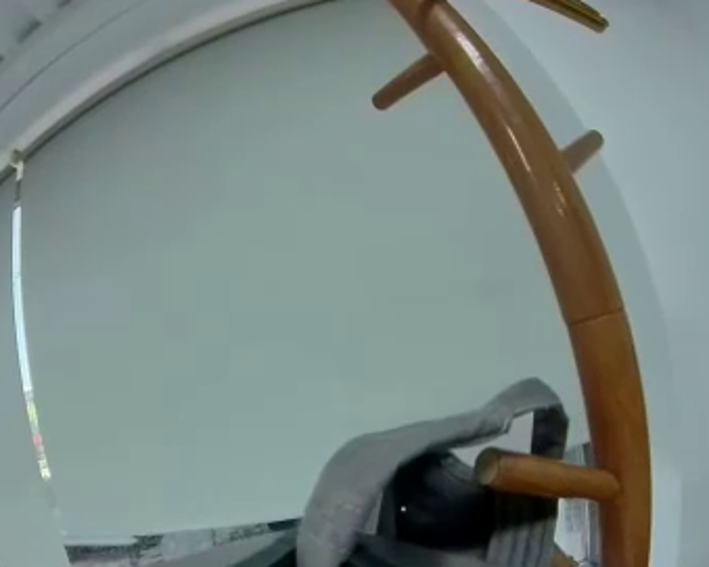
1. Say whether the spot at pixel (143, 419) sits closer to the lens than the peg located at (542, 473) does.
no
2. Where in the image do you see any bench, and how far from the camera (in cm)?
I don't see any bench in this image.
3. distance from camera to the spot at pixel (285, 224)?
roughly 80.7 cm
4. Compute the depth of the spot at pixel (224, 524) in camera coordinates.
roughly 58.7 cm
